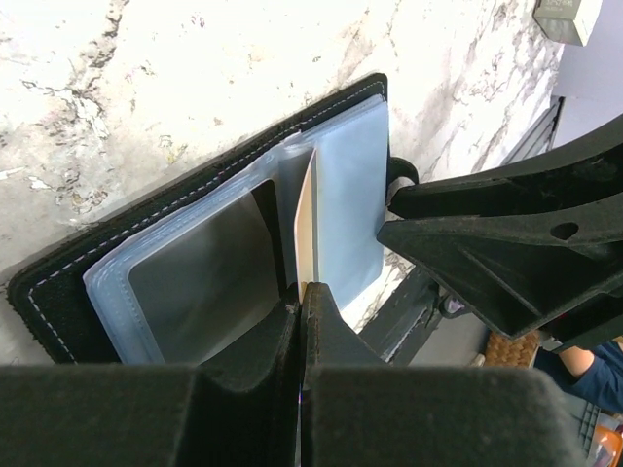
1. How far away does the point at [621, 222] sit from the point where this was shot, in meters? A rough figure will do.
0.14 meters
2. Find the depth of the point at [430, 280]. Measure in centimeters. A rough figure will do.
36 centimeters
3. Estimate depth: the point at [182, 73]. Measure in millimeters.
109 millimeters
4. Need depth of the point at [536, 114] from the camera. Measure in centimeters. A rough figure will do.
52 centimeters
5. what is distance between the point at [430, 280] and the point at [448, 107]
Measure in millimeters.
158 millimeters
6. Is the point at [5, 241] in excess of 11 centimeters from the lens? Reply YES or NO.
NO
